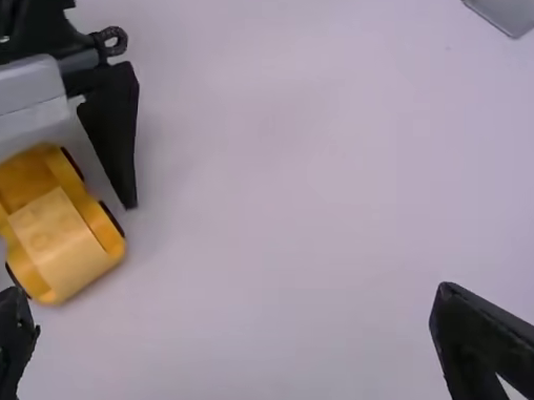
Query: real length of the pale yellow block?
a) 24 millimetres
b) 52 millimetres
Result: b
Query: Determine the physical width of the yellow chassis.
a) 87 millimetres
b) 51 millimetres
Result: b
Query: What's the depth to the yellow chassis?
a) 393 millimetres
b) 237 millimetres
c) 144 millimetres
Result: b
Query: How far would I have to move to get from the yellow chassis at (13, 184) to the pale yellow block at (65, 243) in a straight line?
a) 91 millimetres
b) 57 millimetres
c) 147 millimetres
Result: b
